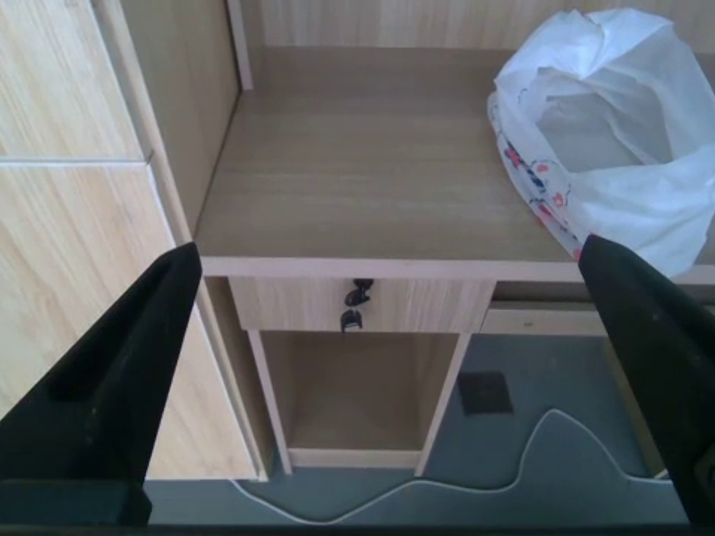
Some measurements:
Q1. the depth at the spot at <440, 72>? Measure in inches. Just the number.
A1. 29.0

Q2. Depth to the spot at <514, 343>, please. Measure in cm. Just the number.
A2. 125.3

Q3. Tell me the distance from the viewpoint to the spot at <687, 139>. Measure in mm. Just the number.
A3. 537

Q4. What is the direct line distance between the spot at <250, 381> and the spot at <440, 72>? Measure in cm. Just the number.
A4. 55.3

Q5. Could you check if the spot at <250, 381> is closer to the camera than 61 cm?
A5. nope

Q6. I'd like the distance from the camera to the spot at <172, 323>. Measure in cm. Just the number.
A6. 10.5

